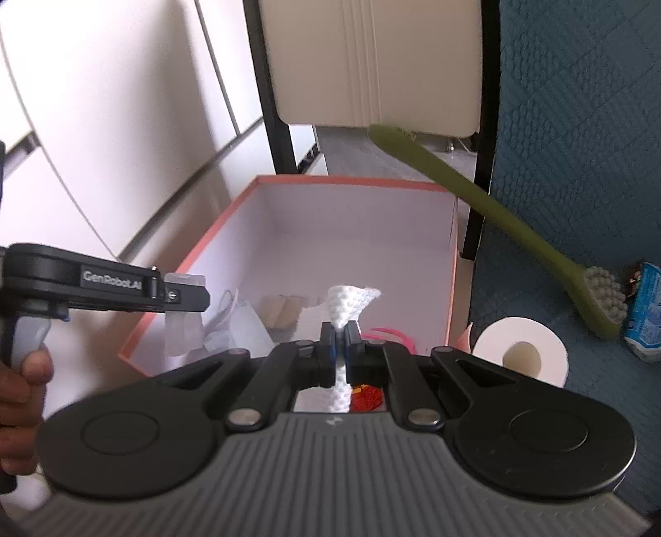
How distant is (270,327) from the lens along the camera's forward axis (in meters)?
0.394

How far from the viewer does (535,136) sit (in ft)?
0.891

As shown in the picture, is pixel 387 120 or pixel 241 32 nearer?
pixel 387 120

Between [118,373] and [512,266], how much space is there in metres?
0.599

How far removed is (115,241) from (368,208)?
14.73 inches

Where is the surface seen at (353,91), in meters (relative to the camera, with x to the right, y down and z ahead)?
(0.025, -0.214, 0.360)

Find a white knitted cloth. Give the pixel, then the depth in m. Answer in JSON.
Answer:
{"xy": [351, 302], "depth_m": 0.143}

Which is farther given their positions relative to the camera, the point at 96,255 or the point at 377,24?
the point at 96,255

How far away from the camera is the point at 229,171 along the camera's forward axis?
0.602 metres

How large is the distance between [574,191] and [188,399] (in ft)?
1.380

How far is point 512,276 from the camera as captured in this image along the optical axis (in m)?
0.370

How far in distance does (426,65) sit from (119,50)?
16.64 inches

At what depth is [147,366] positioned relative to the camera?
27.8 centimetres

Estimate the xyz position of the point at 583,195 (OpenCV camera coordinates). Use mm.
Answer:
(315, -76, 284)

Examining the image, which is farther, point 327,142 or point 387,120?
point 327,142

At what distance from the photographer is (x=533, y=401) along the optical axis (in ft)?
0.173

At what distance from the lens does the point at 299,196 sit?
448 mm

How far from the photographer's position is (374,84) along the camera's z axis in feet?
1.119

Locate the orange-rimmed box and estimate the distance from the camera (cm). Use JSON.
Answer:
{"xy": [355, 182], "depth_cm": 40.6}
